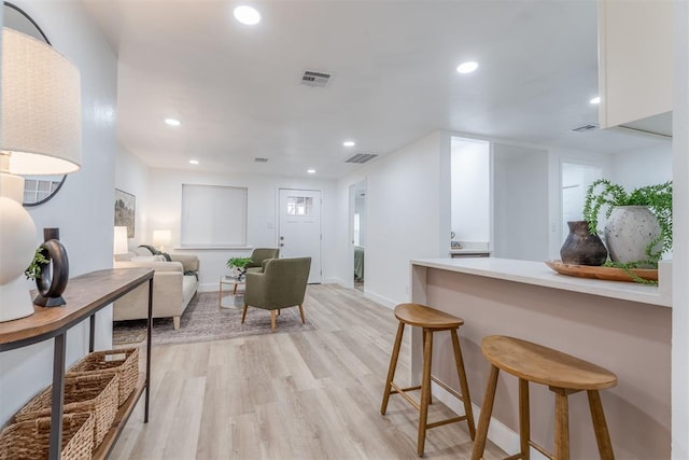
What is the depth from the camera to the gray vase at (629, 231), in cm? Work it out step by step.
Edge pixels: (632, 205), (632, 263)
Real size across the line of sight ≈ 20.5 cm
Apparent size = 263 - 205 = 58 px
Focal length ≈ 300 px
Depth = focal length * real size / apparent size = 300 * 20.5 / 58 = 106.0 cm
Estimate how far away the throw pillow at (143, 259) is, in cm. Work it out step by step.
Edge pixels: (130, 258), (156, 258)
Real size across the line of sight ≈ 32.6 cm
Apparent size = 156 - 130 = 26 px
Depth = focal length * real size / apparent size = 300 * 32.6 / 26 = 376.2 cm
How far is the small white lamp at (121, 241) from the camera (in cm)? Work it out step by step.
Edge pixels: (121, 226), (121, 255)
Real size across the line of sight ≈ 31.9 cm
Apparent size = 255 - 226 = 29 px
Depth = focal length * real size / apparent size = 300 * 31.9 / 29 = 330.0 cm
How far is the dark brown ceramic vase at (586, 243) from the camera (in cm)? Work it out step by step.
Edge pixels: (560, 251), (607, 251)
Real size across the line of sight ≈ 19.3 cm
Apparent size = 607 - 560 = 47 px
Depth = focal length * real size / apparent size = 300 * 19.3 / 47 = 123.2 cm
